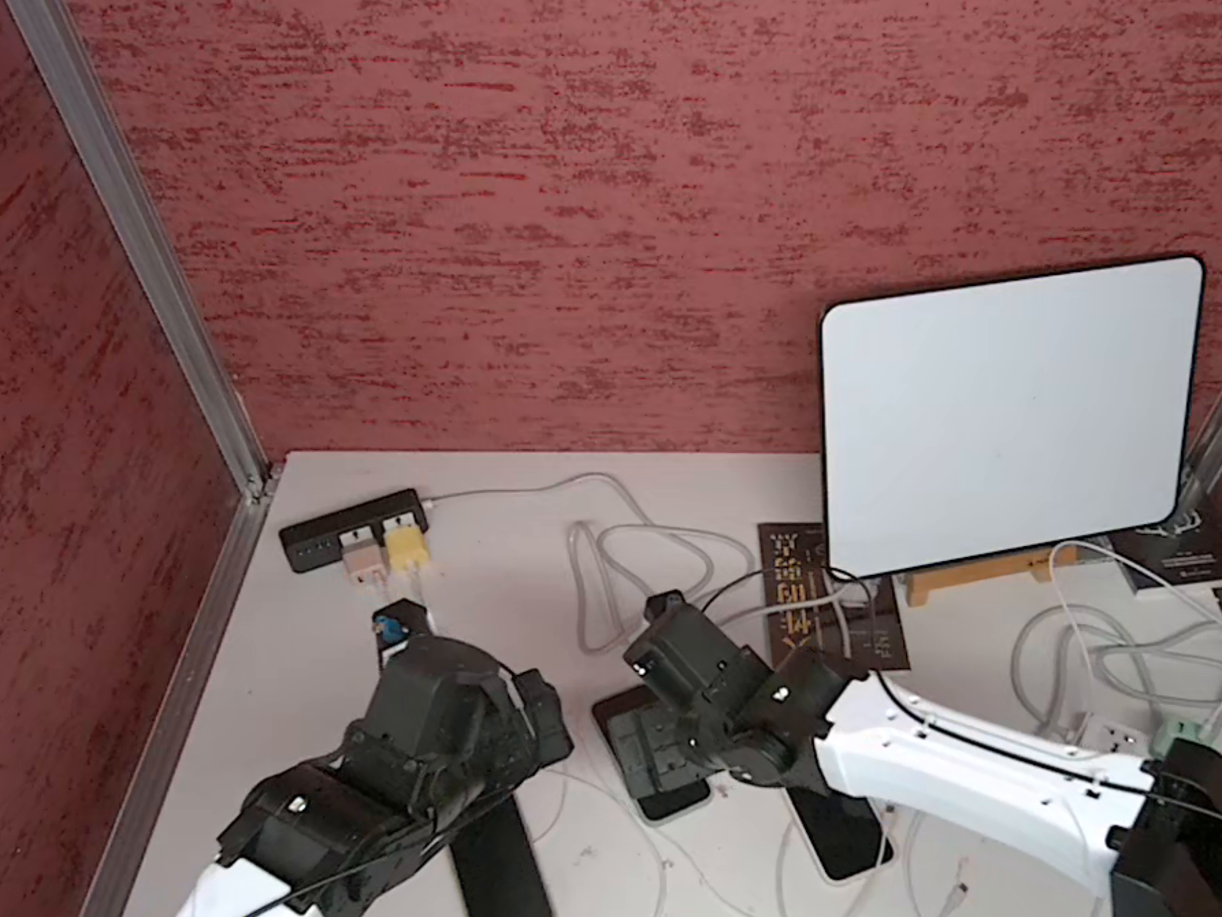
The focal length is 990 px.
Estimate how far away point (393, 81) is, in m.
0.895
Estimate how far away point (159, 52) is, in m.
0.881
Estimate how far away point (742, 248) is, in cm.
102.8
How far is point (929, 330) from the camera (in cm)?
94.4
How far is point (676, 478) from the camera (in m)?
1.243
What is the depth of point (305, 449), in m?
1.296
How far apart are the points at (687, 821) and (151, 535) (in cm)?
63.9
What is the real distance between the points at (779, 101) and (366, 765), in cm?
69.2
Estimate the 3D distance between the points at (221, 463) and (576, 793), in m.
0.633
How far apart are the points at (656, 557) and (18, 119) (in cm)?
72.1
